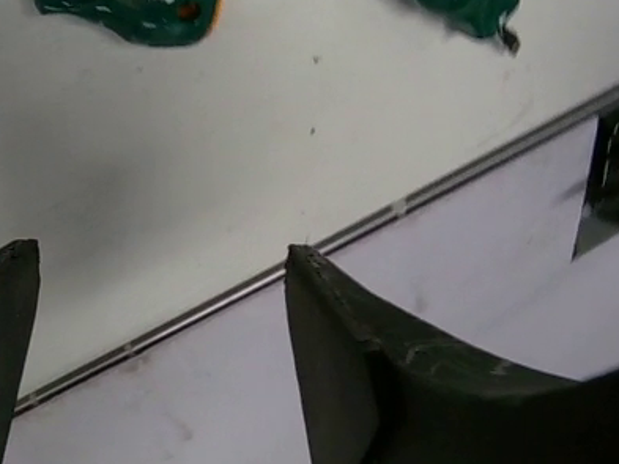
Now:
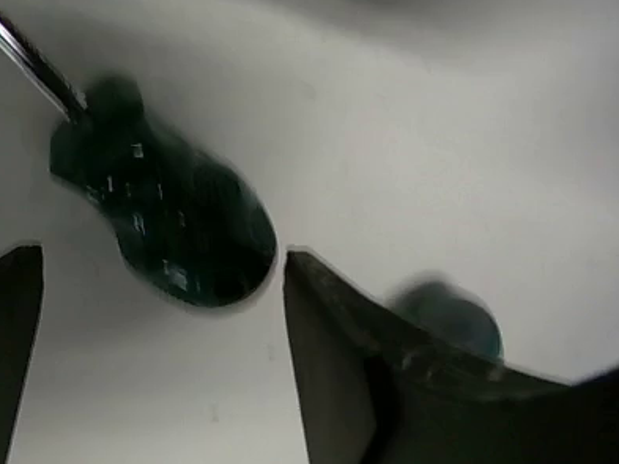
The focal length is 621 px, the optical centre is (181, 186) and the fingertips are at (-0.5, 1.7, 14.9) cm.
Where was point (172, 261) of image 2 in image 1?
[142, 18]
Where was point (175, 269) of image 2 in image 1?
[143, 21]
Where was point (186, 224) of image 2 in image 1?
out of view
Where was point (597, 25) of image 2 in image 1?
out of view
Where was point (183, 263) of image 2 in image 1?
[149, 15]
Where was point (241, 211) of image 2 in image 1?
out of view
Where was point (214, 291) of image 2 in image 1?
[179, 18]
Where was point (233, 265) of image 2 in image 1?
out of view
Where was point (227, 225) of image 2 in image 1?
out of view
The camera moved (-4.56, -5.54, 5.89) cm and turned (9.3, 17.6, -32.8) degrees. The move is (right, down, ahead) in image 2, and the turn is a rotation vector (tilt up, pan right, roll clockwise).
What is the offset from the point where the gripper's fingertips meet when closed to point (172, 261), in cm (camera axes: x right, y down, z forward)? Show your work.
Match in image 1: (142, 18)
Lens distortion: small
Without the rotation = (142, 18) rotated by (-9.3, -17.6, 32.8) degrees = (29, 65)
Disparity in y = 65 - 261 = -196 px
Pixels from centre = 65 - 186 = -121 px
Depth = (focal length * move down - pixels from centre * move ahead) / disparity = (621 * (-5.54) - (-121) * 5.89) / (-196) = (-3440.34 - (-712.69)) / (-196) = -2727.65 / (-196) = 13.9 cm
Right of the camera = (x - centre x) * depth / focal length = (172 - 181) * 13.9 / 621 = -0.2 cm
Down from the camera = (y - centre y) * depth / focal length = (261 - 186) * 13.9 / 621 = 1.7 cm
Offset = (right, down, depth) - fingertips = (-0.2, 1.7, 13.9) - (-0.5, 1.7, 14.9) = (0.3, 0.0, -1.0) cm
Between the fingers? yes
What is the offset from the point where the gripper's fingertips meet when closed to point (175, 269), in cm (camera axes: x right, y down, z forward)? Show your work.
Match in image 1: (143, 21)
Lens distortion: small
Without the rotation = (143, 21) rotated by (-9.3, -17.6, 32.8) degrees = (28, 68)
Disparity in y = 68 - 269 = -201 px
Pixels from centre = 68 - 186 = -118 px
Depth = (focal length * move down - pixels from centre * move ahead) / disparity = (621 * (-5.54) - (-118) * 5.89) / (-201) = (-3440.34 - (-695.02)) / (-201) = -2745.32 / (-201) = 13.7 cm
Right of the camera = (x - centre x) * depth / focal length = (175 - 181) * 13.7 / 621 = -0.1 cm
Down from the camera = (y - centre y) * depth / focal length = (269 - 186) * 13.7 / 621 = 1.8 cm
Offset = (right, down, depth) - fingertips = (-0.1, 1.8, 13.7) - (-0.5, 1.7, 14.9) = (0.4, 0.1, -1.2) cm
Between the fingers? yes
